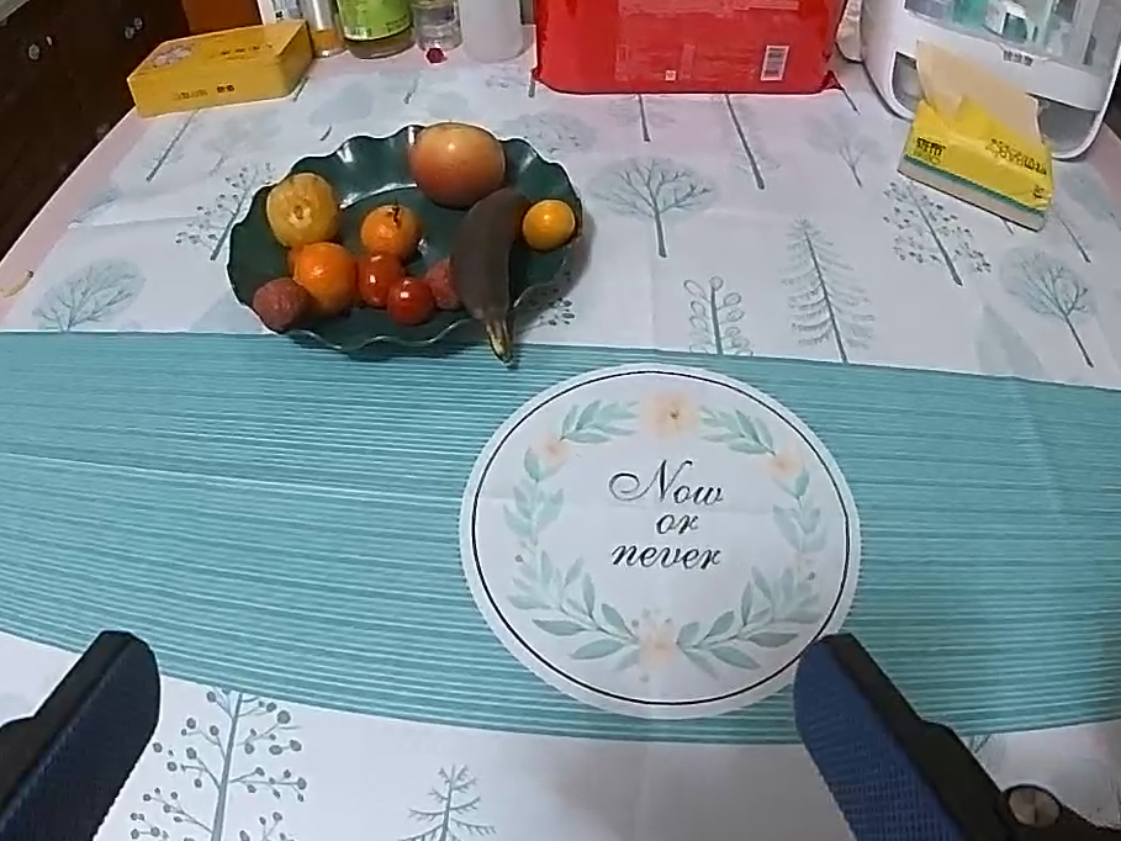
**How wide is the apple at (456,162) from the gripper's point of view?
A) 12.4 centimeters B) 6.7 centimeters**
B

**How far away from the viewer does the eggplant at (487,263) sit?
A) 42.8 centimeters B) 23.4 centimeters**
A

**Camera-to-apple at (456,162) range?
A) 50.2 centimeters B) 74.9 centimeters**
A

